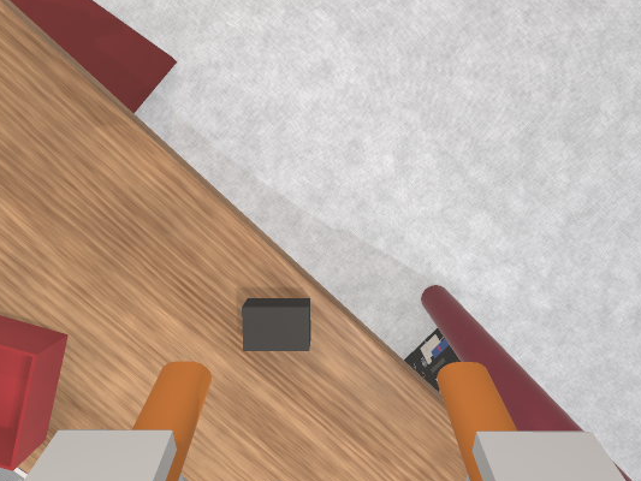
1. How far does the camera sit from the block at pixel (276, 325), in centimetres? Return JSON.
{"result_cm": 35.5}
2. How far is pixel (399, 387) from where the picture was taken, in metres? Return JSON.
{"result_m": 0.390}
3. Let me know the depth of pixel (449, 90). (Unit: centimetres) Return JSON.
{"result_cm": 117.0}
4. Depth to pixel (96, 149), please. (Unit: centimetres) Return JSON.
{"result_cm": 35.7}
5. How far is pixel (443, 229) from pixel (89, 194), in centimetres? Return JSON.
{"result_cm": 105.5}
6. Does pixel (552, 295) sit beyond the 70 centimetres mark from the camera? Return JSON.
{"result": true}
